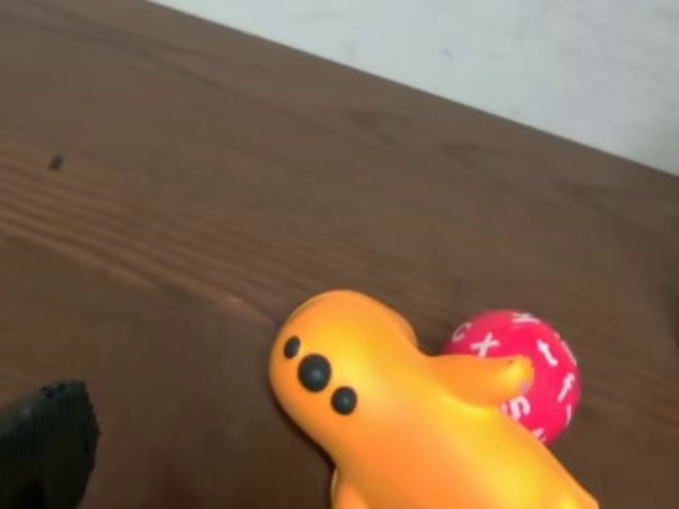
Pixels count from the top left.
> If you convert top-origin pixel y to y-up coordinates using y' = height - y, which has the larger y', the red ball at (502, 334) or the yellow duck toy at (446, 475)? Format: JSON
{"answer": "the red ball"}
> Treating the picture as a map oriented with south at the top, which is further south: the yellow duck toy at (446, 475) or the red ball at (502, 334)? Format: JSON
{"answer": "the red ball"}
